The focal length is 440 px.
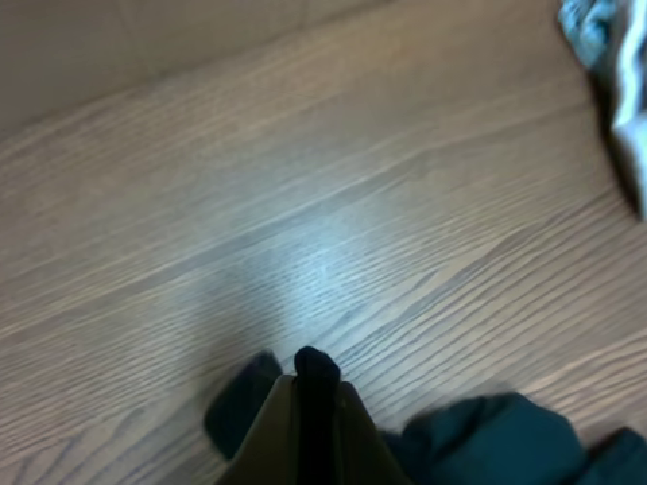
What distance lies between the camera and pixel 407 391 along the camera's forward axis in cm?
35.5

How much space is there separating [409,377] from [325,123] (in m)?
0.23

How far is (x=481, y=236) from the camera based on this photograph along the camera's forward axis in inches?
15.24

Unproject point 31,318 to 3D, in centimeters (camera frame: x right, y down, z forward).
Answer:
(-22.7, 5.9, 33.7)

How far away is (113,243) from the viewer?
1.164 feet

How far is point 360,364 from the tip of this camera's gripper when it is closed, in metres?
0.27

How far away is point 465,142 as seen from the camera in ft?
1.32

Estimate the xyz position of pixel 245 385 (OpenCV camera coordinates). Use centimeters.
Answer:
(-6.1, 11.2, 34.2)

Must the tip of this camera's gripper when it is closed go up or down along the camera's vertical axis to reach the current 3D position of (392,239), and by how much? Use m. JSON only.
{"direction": "up", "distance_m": 0.037}

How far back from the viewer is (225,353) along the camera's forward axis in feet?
1.14

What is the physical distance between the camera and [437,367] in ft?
1.19

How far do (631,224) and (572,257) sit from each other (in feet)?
0.23

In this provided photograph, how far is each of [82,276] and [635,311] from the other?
1.553ft

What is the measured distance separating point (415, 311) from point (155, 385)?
0.22 meters

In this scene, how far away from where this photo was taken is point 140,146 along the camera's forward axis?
1.222 feet

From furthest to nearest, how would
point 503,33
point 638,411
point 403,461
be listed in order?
point 503,33 → point 638,411 → point 403,461

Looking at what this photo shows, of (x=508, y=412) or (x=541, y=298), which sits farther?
(x=541, y=298)

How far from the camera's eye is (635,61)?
37.8cm

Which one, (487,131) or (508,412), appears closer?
(508,412)

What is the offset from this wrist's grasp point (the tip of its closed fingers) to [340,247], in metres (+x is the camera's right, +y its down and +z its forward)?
(0.015, -0.030, 0.278)

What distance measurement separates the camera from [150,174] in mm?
369

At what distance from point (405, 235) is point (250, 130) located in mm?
164

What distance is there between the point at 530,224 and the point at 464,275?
8.0 centimetres

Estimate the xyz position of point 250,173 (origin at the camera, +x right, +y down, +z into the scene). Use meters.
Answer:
(-0.063, -0.060, 0.377)

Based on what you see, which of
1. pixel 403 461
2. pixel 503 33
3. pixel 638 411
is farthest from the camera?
pixel 503 33

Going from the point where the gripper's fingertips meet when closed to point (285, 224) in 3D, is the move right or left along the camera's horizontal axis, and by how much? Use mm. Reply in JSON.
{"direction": "left", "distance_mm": 31}

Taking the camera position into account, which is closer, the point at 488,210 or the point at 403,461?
the point at 403,461
